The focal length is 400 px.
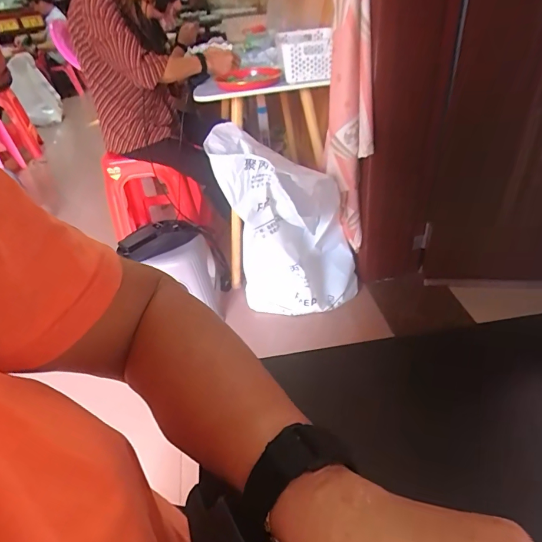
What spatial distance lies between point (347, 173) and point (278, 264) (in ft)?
1.219

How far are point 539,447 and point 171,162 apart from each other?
54.40 inches

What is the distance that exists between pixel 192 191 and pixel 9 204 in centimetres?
140.6

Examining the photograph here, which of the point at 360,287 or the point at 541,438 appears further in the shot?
the point at 360,287

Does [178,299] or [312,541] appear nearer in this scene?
[312,541]

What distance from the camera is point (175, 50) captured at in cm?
198.3

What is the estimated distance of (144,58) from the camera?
118.3 cm

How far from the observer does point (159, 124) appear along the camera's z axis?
1466 mm

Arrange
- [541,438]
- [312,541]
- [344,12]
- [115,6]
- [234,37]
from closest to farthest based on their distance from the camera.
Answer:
[312,541]
[541,438]
[344,12]
[115,6]
[234,37]

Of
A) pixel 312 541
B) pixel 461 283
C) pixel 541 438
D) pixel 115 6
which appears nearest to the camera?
pixel 312 541

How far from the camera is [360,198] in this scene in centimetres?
137.1

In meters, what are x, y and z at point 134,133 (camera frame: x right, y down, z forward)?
(-0.485, -0.489, 1.406)

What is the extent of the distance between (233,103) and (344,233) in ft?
2.012

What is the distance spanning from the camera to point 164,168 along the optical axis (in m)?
1.517

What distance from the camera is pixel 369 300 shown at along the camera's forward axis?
1.589 m

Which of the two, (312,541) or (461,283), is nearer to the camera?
(312,541)

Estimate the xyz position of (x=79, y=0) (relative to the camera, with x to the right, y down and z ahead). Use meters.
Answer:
(-0.565, -0.796, 1.164)

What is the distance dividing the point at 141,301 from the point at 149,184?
1742 millimetres

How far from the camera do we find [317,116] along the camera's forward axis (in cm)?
133.3

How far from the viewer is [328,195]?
119.5cm

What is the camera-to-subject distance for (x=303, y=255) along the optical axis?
4.825ft

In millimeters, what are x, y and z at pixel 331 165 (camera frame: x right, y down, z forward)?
(201, -348, 1300)

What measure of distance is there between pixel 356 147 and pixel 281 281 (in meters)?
0.503
